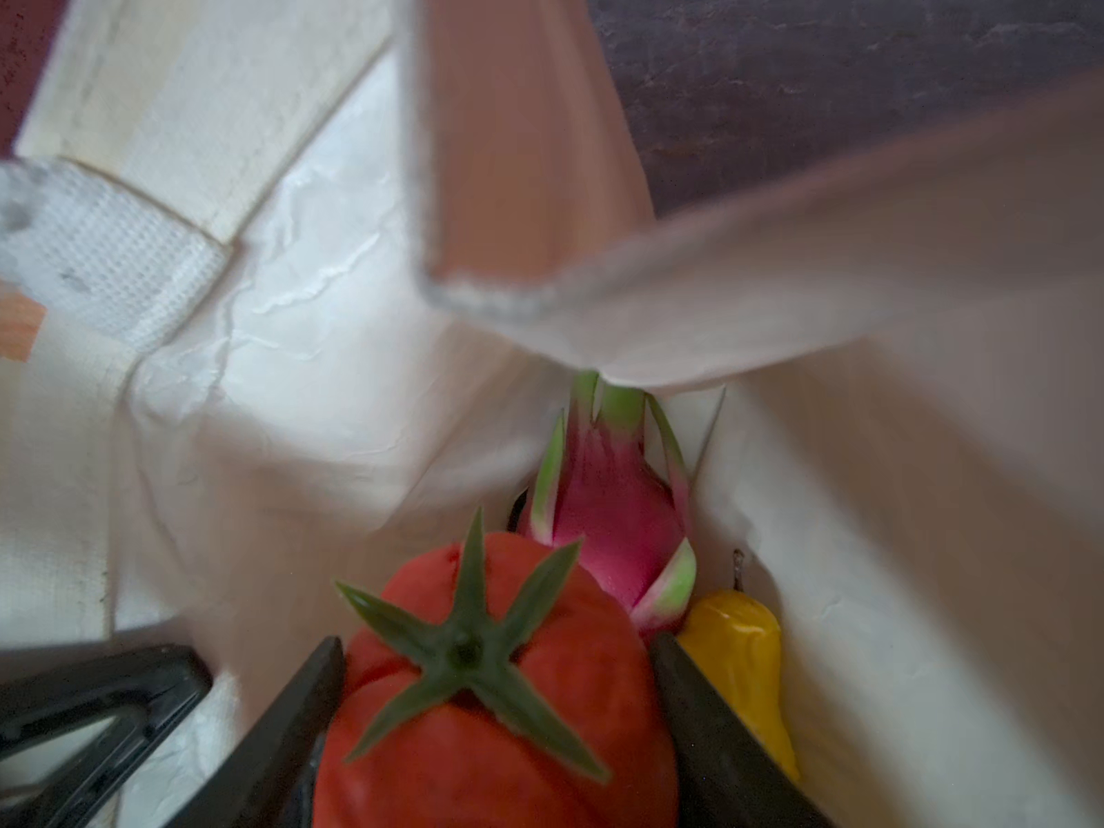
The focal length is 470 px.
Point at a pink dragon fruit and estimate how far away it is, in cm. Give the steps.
Pixel: (599, 495)
Edge pixels: (539, 471), (688, 531)
Apparent size = sqrt((688 - 539)^2 + (531 - 471)^2) = 161 px
Actual size ≈ 7.0 cm
Distance from the camera = focal length * actual size / apparent size = 470 * 7.0 / 161 = 20.4 cm
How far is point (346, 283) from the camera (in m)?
0.104
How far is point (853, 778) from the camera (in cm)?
15.9
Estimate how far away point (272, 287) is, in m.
0.104
